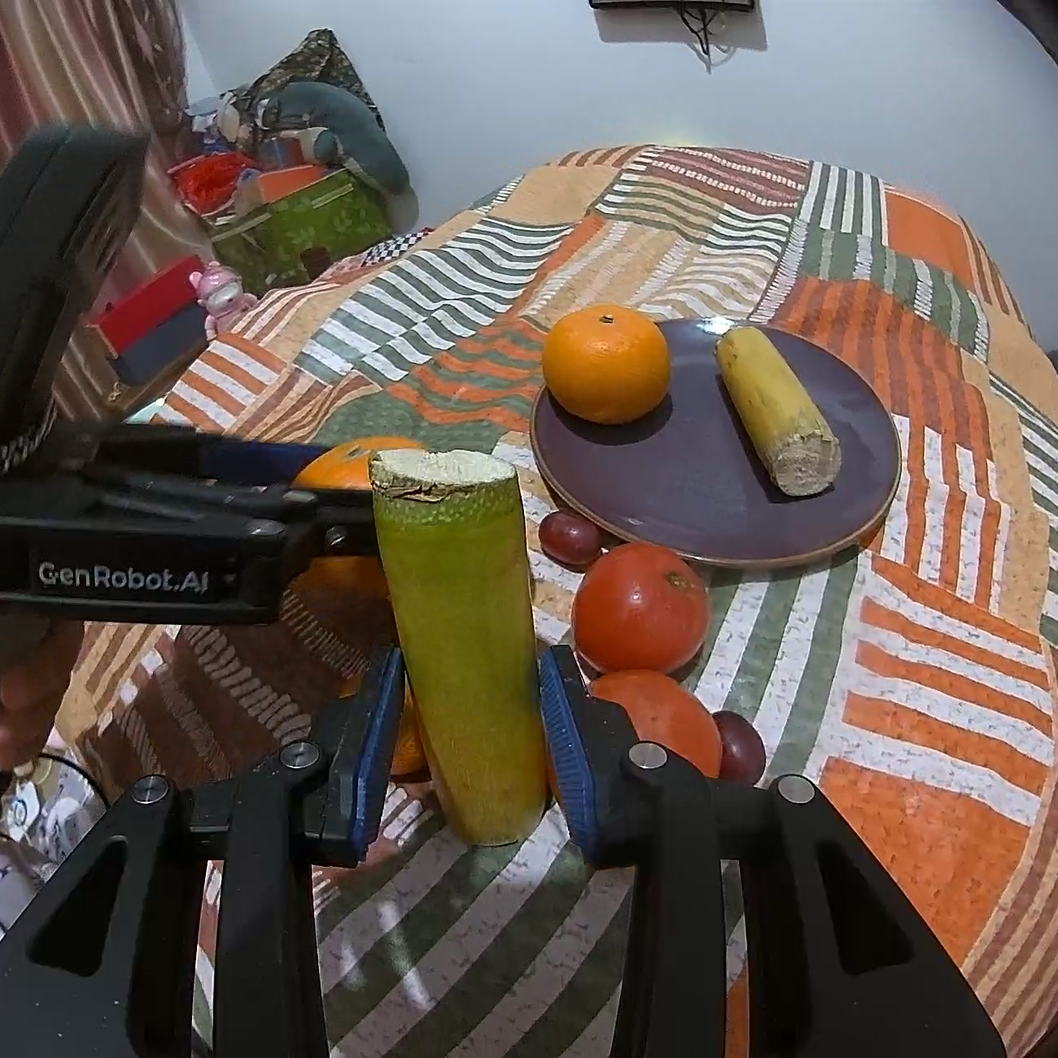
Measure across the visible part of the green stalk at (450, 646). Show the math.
Actual span ≈ 2.9 cm
Edge pixels: (403, 653), (533, 634)
Span in pixels = √((533 - 403)² + (653 - 634)²) = 131 px
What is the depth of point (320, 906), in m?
0.11
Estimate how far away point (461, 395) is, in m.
0.31
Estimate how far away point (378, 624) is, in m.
0.20
